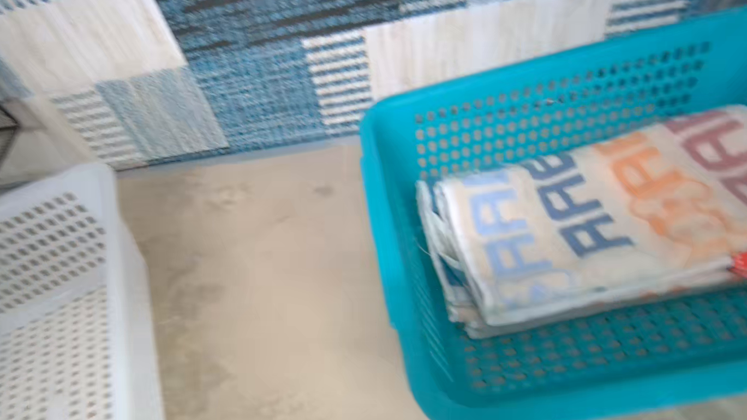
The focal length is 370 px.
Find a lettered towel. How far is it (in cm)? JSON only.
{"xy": [695, 203], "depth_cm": 27.5}
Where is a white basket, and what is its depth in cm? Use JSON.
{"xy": [1, 403], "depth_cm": 36.1}
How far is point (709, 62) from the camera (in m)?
0.318
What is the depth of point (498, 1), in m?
0.380
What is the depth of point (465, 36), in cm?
40.7
